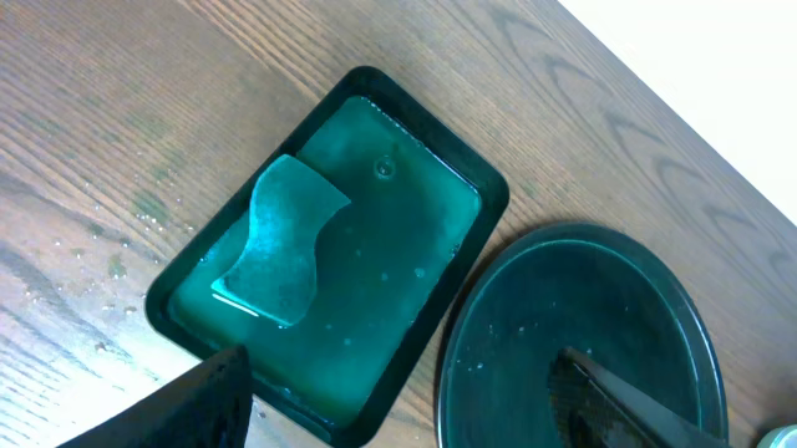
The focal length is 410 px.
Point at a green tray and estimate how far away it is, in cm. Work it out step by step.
Location: (344, 423)
Opposite edges: (244, 185), (442, 315)
Apparent size = √((442 − 244)² + (315 − 185)²) = 237 px
Real size ≈ 19.1 cm
Depth = focal length × real size ÷ apparent size = 410 × 19.1 ÷ 237 = 33.0 cm
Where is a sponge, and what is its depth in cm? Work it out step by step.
Location: (267, 281)
Opposite edges: (254, 310), (314, 172)
Apparent size = √((314 − 254)² + (310 − 172)²) = 150 px
Real size ≈ 11.3 cm
Depth = focal length × real size ÷ apparent size = 410 × 11.3 ÷ 150 = 30.9 cm
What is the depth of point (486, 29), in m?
0.463
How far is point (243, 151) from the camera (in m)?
0.337
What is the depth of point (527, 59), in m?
0.476
